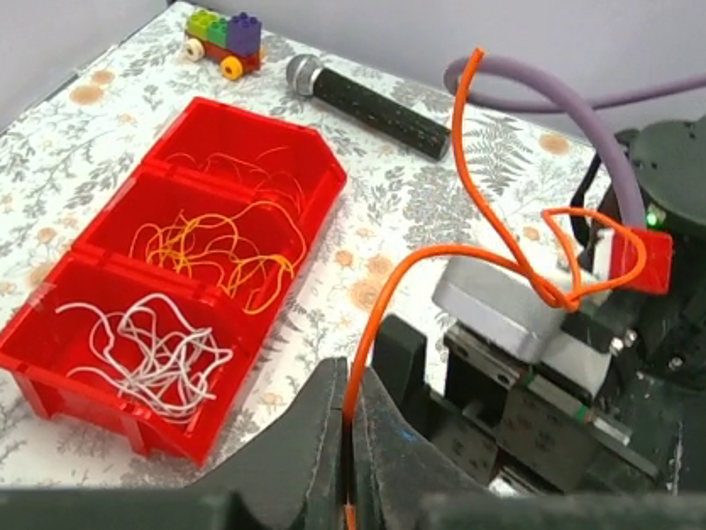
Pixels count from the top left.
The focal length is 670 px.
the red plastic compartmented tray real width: 18.2 centimetres
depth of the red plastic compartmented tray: 75.8 centimetres
